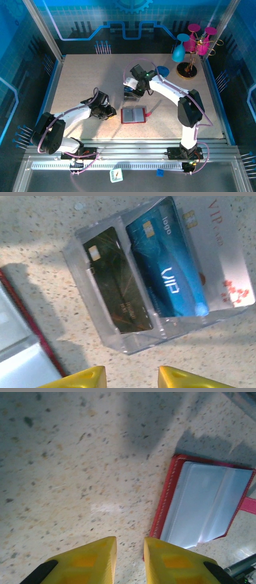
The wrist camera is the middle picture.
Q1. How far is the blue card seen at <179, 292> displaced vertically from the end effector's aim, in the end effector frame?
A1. Moving 1.9 cm up aligns it.

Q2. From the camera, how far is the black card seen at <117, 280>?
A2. The black card seen at <117, 280> sits about 15.1 cm away.

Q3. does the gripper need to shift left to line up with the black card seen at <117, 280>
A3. Yes.

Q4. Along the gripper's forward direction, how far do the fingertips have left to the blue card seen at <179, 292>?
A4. Still 6.2 cm.

